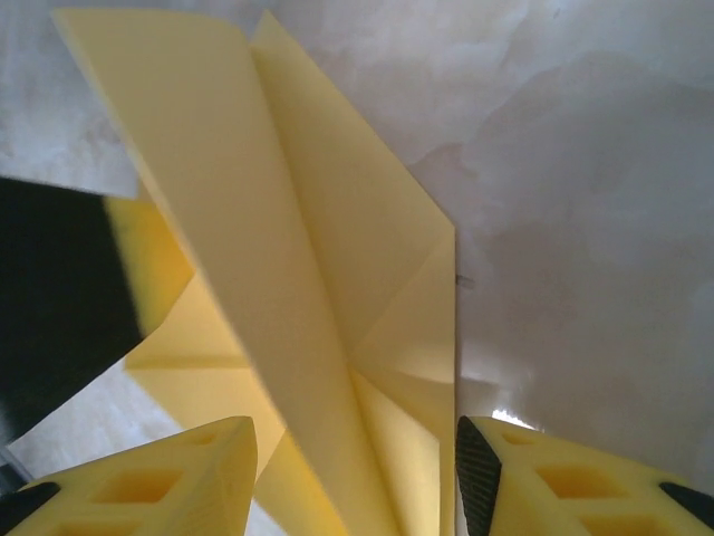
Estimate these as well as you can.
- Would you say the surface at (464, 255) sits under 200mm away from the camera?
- Yes
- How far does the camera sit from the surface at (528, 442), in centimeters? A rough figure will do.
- 8cm
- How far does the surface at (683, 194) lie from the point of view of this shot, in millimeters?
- 77mm
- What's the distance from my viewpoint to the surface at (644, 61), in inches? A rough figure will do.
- 3in
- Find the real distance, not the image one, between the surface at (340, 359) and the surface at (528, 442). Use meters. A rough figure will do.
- 0.06m
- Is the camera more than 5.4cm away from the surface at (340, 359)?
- Yes
